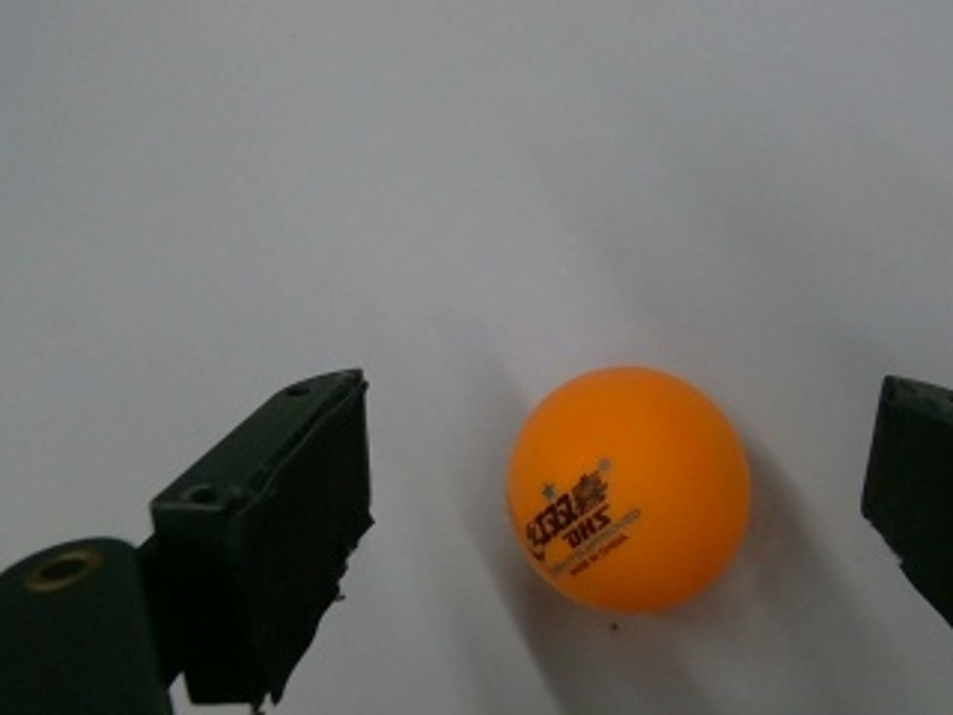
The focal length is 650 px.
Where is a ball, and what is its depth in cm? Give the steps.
Location: (629, 493)
Opposite edges: (628, 367), (628, 612)
Size in the image = 612 − 367 = 245 px
Physical size ≈ 3.9 cm
Distance = focal length × physical size ÷ size in the image = 650 × 3.9 ÷ 245 = 10.3 cm
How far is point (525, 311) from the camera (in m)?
0.149
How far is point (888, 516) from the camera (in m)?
0.090
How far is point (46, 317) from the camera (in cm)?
16.5
